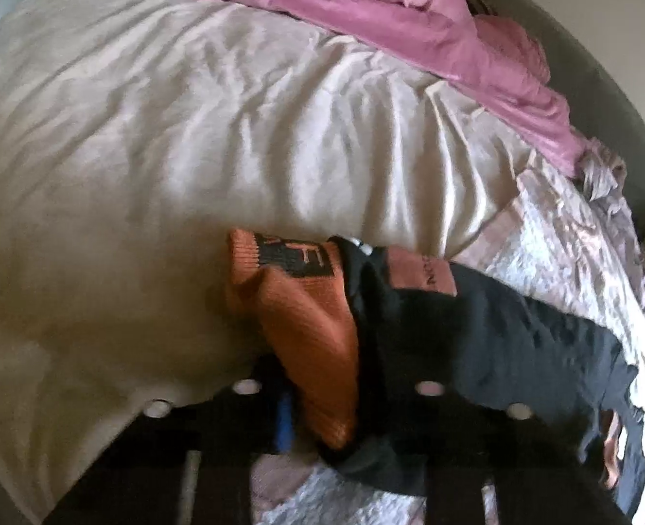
Where in the image do you see the bedsheet, and how far from the camera (in centimeters)? Return JSON.
Answer: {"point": [167, 144], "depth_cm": 14}
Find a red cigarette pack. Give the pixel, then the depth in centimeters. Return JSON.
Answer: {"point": null, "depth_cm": null}
